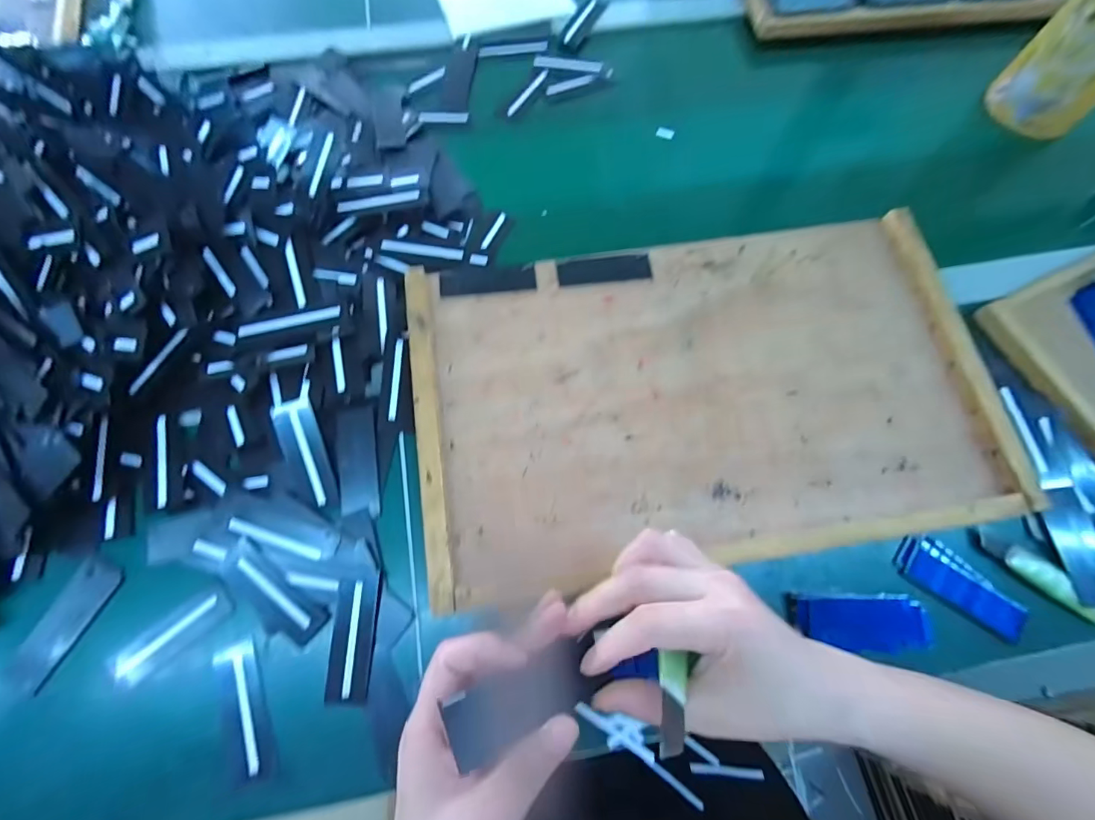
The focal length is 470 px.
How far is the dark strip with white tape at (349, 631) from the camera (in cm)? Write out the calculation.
Endpoints: (360, 579), (344, 704)
Actual span ~ 9.4 cm
Apparent span = sqrt((360 - 344)**2 + (704 - 579)**2) = 126 px
Distance from the camera = focal length * actual span / apparent span = 470 * 9.4 / 126 = 35.1 cm
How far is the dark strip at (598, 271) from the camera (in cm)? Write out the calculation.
Endpoints: (556, 273), (650, 265)
Actual span ~ 9.2 cm
Apparent span = sqrt((650 - 556)**2 + (273 - 265)**2) = 94 px
Distance from the camera = focal length * actual span / apparent span = 470 * 9.2 / 94 = 46.0 cm
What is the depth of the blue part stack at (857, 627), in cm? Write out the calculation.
Endpoints: (787, 620), (929, 621)
Actual span ~ 10.9 cm
Apparent span = sqrt((929 - 787)**2 + (621 - 620)**2) = 142 px
Distance from the camera = focal length * actual span / apparent span = 470 * 10.9 / 142 = 36.1 cm
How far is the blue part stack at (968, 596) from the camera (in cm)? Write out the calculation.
Endpoints: (898, 546), (1025, 624)
Actual span ~ 11.9 cm
Apparent span = sqrt((1025 - 898)**2 + (624 - 546)**2) = 149 px
Distance from the camera = focal length * actual span / apparent span = 470 * 11.9 / 149 = 37.5 cm
